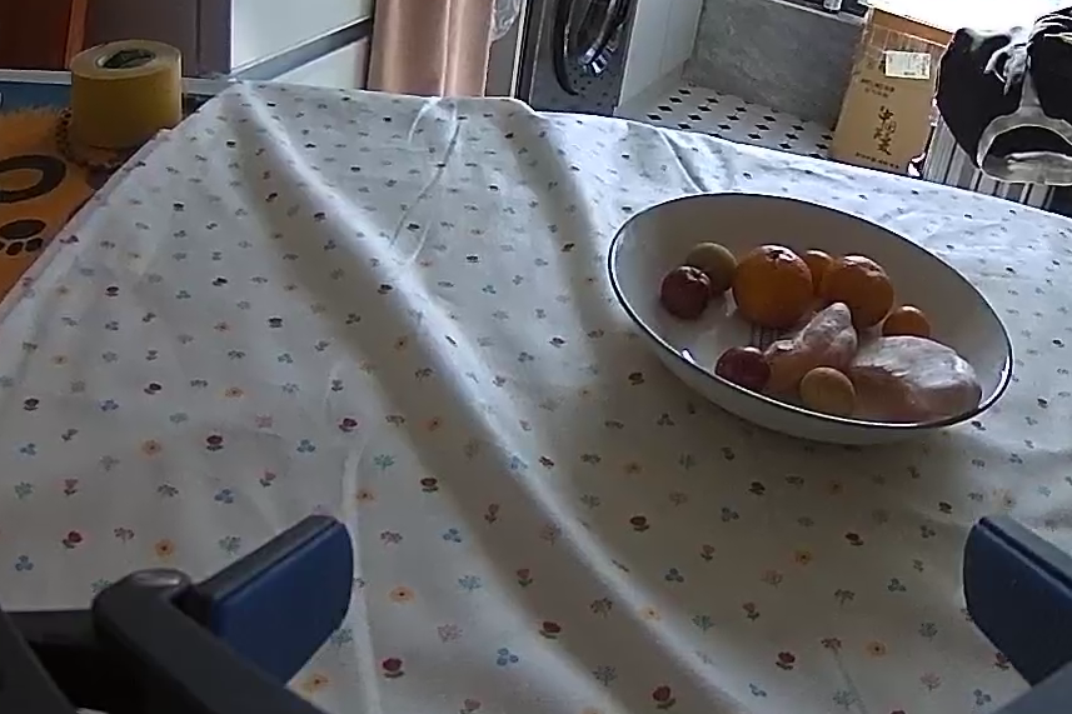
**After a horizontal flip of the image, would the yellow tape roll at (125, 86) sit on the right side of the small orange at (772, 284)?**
yes

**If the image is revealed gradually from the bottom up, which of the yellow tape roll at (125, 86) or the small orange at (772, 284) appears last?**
the yellow tape roll

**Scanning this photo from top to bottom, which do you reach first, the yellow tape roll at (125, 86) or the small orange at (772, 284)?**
the yellow tape roll

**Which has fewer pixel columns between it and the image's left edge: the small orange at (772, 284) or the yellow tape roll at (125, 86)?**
the yellow tape roll

